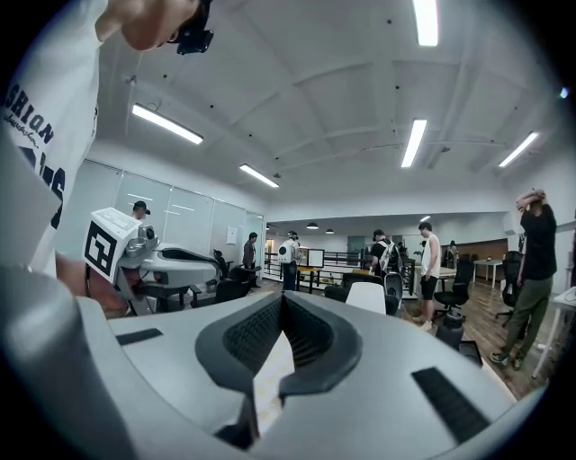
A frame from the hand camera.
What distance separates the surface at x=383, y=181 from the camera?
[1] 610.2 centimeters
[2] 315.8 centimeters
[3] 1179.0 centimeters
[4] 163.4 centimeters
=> [2]
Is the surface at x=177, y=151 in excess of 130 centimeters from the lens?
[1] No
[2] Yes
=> [2]
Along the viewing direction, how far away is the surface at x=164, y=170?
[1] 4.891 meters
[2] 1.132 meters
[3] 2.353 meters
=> [3]
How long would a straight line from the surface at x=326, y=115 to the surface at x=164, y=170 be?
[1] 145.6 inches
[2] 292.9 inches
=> [1]
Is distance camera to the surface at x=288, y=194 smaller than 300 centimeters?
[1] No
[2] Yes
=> [1]
